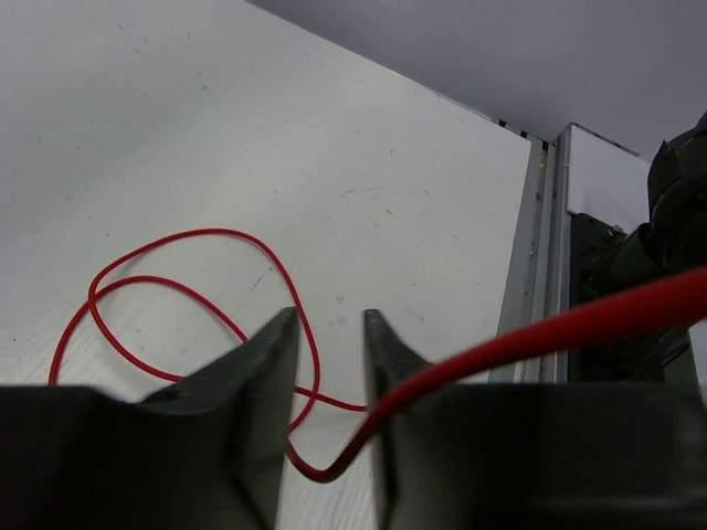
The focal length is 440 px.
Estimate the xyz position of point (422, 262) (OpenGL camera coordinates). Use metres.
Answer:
(0.057, 0.005, -0.322)

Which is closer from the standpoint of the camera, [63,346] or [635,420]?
[635,420]

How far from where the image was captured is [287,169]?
0.344m

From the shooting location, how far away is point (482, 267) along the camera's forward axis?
0.337 m

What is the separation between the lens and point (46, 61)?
342 mm

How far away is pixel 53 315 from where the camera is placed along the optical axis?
221 millimetres

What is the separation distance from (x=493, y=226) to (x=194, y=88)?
285mm

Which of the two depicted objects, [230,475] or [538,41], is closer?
[230,475]

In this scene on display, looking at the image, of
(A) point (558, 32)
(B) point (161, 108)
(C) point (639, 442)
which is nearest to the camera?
(C) point (639, 442)

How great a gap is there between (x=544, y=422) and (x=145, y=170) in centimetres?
31.9

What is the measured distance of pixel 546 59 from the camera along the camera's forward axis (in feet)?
1.642

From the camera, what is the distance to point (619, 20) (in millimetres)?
456

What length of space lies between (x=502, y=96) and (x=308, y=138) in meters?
0.295

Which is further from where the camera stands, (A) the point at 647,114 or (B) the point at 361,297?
(A) the point at 647,114

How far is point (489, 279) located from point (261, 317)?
0.584 ft

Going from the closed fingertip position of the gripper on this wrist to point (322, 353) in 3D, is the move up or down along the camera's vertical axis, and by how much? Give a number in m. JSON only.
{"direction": "down", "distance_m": 0.032}

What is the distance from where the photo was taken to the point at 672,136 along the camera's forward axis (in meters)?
0.512

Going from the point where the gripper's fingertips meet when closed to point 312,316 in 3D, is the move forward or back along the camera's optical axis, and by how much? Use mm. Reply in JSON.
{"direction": "forward", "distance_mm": 116}

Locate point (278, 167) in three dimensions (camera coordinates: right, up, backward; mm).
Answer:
(-52, 81, -342)

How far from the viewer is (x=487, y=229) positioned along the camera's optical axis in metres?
0.369

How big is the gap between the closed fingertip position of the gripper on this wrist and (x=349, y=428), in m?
0.104

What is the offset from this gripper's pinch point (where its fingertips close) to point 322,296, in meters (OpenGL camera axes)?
(-0.009, -0.001, -0.127)

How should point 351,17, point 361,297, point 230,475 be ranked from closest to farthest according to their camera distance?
point 230,475 < point 361,297 < point 351,17

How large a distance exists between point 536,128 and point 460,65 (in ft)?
0.413

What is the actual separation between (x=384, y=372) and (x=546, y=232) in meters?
0.373

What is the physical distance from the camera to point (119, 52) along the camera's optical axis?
14.86 inches

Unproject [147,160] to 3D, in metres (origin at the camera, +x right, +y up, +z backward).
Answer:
(-0.140, 0.077, -0.306)
